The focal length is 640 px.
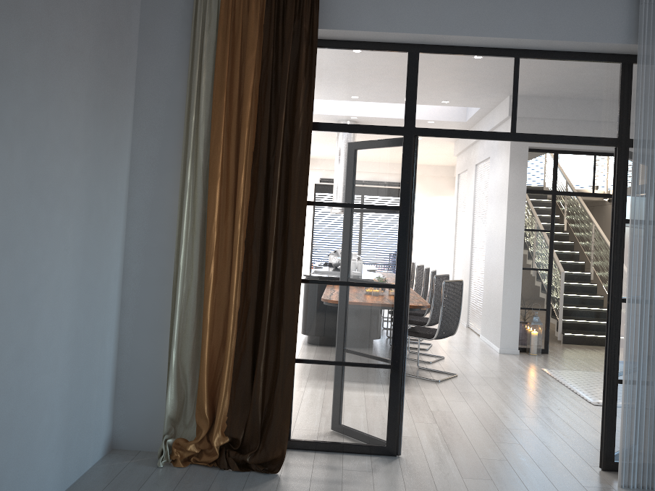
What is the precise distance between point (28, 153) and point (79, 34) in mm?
780

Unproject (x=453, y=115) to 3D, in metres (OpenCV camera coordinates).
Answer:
(0.83, -0.86, 4.18)

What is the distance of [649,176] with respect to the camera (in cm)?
388

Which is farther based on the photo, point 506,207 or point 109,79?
point 506,207

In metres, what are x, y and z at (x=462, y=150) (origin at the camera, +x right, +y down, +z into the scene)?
(2.46, -1.75, 11.65)

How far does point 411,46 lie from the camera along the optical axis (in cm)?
417

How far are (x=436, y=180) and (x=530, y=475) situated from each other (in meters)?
13.1

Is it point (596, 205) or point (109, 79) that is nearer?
point (109, 79)

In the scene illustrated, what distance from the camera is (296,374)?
4.24 metres

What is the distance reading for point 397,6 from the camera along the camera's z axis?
396 cm

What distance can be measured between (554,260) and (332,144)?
6.71m

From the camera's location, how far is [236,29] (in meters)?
3.94

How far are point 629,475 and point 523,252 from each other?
15.9 feet

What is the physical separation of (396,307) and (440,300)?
11.5ft

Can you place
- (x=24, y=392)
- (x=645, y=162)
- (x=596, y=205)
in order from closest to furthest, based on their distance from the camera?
(x=24, y=392)
(x=645, y=162)
(x=596, y=205)

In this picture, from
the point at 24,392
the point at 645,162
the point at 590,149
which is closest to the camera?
the point at 24,392

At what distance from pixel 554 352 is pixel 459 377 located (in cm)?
256

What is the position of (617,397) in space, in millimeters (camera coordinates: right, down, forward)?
(1872, 979, 4176)

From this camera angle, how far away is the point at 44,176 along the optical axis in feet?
9.61

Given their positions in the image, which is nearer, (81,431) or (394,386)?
(81,431)

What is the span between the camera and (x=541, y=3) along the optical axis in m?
3.93

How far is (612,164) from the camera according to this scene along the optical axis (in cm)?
844

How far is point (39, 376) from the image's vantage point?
119 inches
